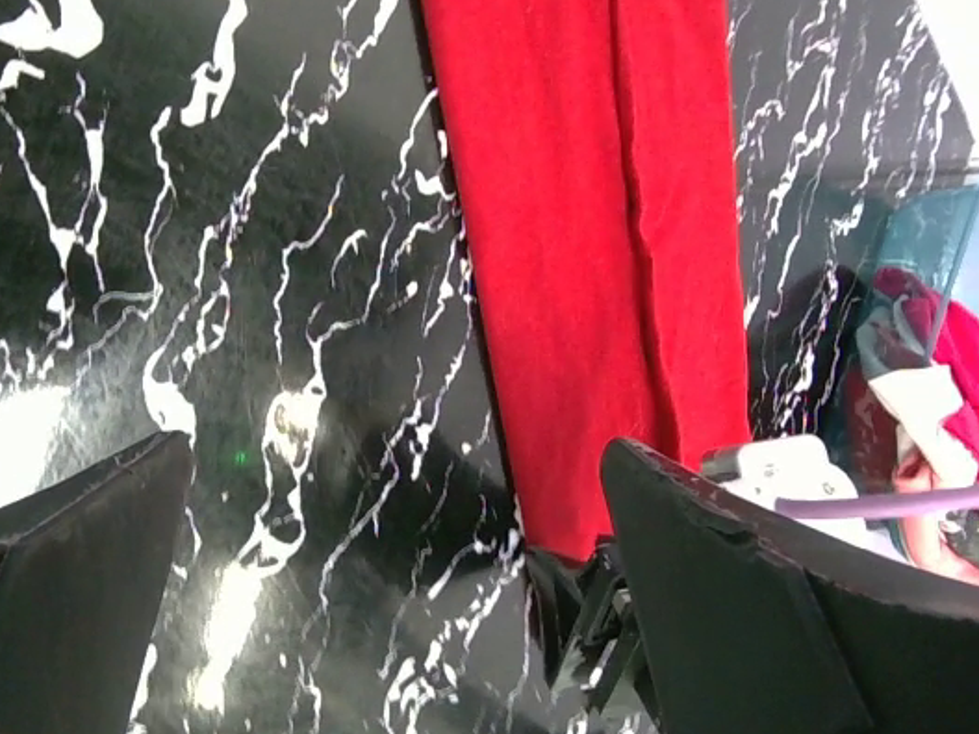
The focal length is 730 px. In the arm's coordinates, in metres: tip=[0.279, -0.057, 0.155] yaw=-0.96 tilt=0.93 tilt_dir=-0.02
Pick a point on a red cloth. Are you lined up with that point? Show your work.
Red cloth: at (577, 21)
Spot straight below the gripper: (148, 361)
Error right in the picture ≈ 0.212 m
Error up in the picture ≈ 0.153 m
Picture right, in the arm's axes = (cos(yaw), sin(yaw)) = (cos(-0.96), sin(-0.96)) = (0.574, -0.819)
Picture up, in the arm's axes = (-sin(yaw), cos(yaw)) = (0.819, 0.574)
Move = error right * picture right + error up * picture up = 0.212 * (0.574, -0.819) + 0.153 * (0.819, 0.574) = (0.247, -0.086) m
Target = tip + move = (0.279, -0.057) + (0.247, -0.086) = (0.526, -0.143) m
Length of the move = sqrt(0.247^2 + (-0.086)^2) = 0.262 m
Lined up (within 0.02 m)? 0.262 >= 0.02, so no
